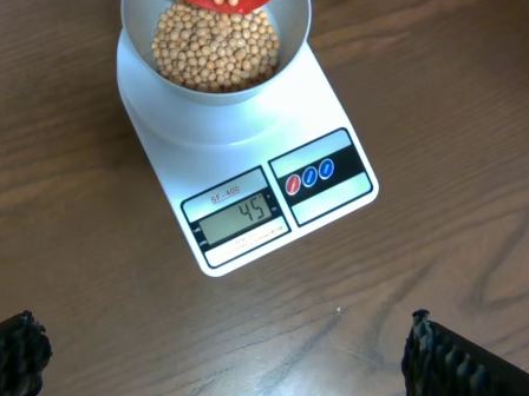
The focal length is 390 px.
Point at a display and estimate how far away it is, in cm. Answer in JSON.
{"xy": [247, 212], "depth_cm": 28.7}
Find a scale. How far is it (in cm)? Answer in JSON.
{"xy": [261, 164], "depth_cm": 28.9}
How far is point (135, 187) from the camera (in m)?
0.30
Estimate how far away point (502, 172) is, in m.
0.32
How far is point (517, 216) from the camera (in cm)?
31.5
